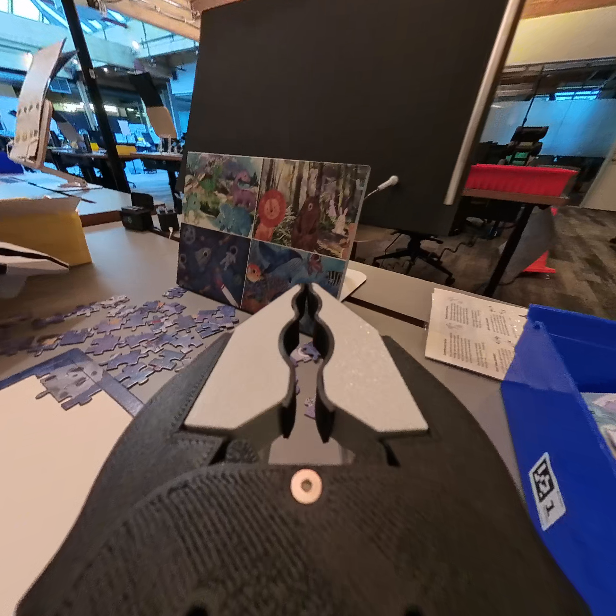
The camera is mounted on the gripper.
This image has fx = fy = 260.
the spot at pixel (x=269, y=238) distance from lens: 37.0 cm
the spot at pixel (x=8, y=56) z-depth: 425.4 cm
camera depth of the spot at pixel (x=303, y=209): 34.1 cm
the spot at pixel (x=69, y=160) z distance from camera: 372.3 cm
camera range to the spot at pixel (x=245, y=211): 38.1 cm
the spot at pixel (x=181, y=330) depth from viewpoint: 36.2 cm
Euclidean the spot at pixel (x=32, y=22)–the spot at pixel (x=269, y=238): 755.0 cm
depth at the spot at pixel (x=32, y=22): 427.9 cm
